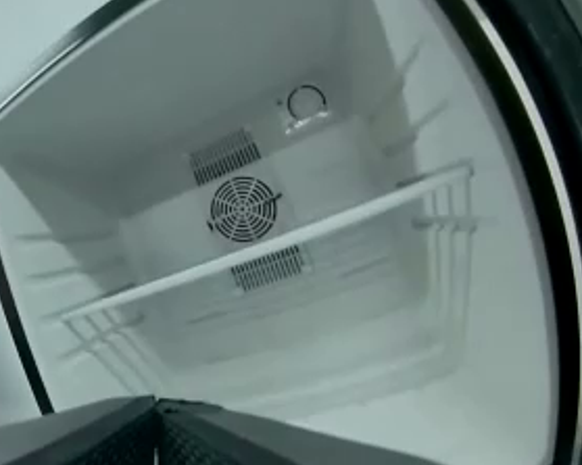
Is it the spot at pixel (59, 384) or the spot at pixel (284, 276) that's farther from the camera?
The spot at pixel (284, 276)
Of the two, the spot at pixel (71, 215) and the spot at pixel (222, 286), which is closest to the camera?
The spot at pixel (71, 215)
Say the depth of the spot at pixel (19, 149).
~22 cm
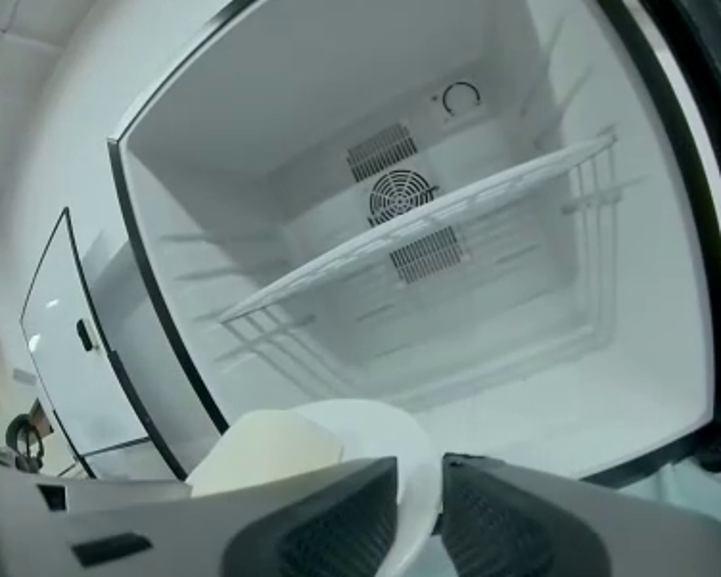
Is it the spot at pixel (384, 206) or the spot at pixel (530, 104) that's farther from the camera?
The spot at pixel (384, 206)
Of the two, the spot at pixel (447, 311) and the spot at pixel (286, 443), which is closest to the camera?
The spot at pixel (286, 443)
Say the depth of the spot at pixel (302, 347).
~36 cm
